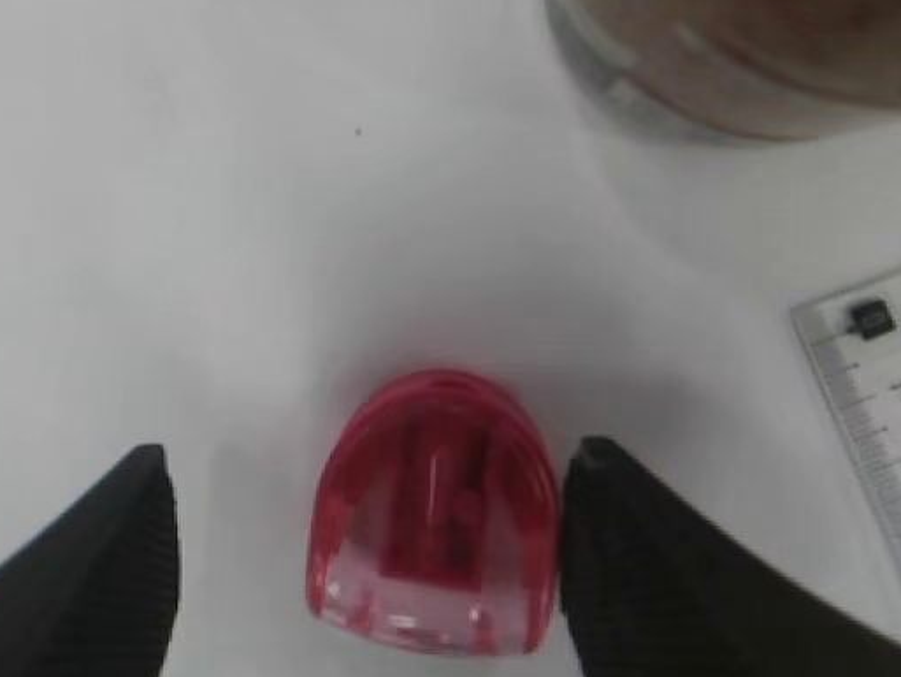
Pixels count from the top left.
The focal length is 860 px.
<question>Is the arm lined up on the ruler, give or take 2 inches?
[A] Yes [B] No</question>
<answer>B</answer>
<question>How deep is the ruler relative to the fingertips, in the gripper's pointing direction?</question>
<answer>0.5 inches</answer>
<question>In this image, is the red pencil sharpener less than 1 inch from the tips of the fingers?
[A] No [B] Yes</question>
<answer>B</answer>
